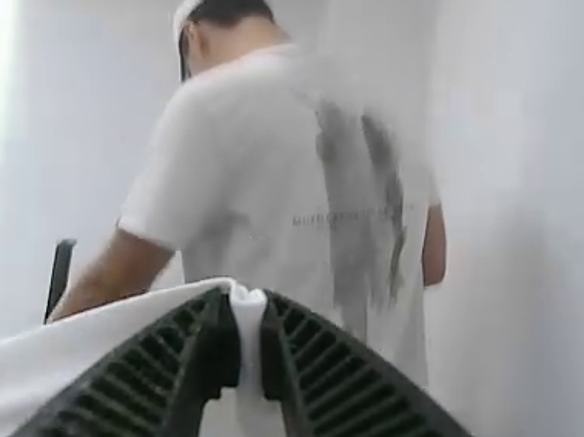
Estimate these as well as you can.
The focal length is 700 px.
Query: i need the depth for pixel column 390, row 5
(Unit: meters) Roughly is fine.
Result: around 2.2 m
Query: Estimate the distance that separates pixel column 296, row 16 and pixel column 581, row 80. (Unit: meters) Roughly is fine.
Result: around 1.3 m
Query: Find the distance between pixel column 555, row 159 and the camera. (Unit: meters) Roughly is fine.
Result: around 1.3 m
